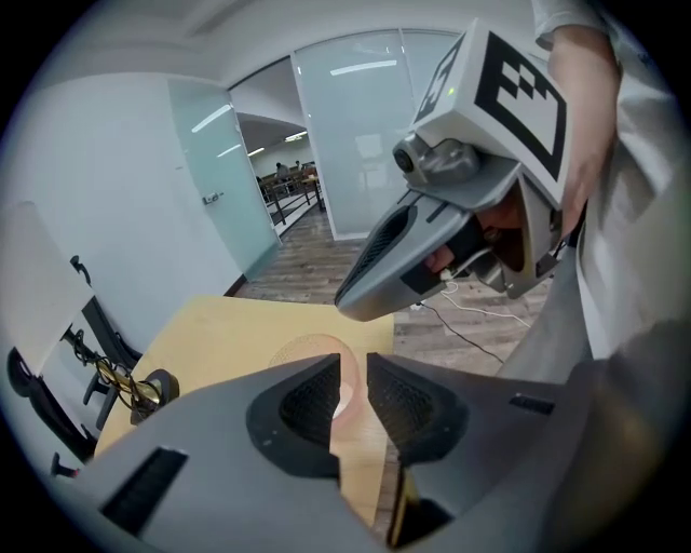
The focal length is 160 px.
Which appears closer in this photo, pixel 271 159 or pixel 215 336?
pixel 215 336

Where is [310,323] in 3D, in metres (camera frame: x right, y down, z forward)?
(-0.064, 0.083, 0.270)

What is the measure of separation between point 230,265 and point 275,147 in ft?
10.45

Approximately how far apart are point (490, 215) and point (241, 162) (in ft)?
7.66

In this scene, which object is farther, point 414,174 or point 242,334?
point 242,334

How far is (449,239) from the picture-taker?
9.3cm

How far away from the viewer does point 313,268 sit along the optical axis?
1772mm

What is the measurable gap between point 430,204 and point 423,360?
0.98 meters

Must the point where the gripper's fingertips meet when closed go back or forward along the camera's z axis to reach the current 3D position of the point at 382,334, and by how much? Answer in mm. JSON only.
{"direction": "forward", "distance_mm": 125}

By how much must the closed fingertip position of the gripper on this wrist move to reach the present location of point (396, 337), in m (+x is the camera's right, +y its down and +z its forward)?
(0.304, 0.343, 0.861)

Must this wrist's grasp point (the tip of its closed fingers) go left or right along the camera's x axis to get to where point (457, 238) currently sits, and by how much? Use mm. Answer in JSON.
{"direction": "right", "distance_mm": 63}

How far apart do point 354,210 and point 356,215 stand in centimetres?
7.1

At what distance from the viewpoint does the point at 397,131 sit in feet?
4.04

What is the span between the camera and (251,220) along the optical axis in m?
1.74

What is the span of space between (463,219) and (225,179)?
208.7cm

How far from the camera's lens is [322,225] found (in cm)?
274.2

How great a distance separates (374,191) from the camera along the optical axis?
1.68m

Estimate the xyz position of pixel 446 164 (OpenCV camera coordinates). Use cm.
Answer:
(6.6, -7.3, 8.6)

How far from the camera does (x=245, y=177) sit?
5.213 ft

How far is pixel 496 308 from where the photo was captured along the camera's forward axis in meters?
0.95

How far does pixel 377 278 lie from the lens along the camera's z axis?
11.1cm

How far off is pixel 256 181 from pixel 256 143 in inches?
75.72

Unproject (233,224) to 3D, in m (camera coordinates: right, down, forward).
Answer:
(-1.231, -0.553, 1.515)

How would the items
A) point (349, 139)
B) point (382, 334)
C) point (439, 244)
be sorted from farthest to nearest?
point (349, 139)
point (382, 334)
point (439, 244)

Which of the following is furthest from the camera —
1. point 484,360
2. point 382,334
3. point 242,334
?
point 484,360

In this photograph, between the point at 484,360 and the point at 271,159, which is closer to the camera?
the point at 484,360

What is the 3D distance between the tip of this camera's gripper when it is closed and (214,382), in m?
0.26
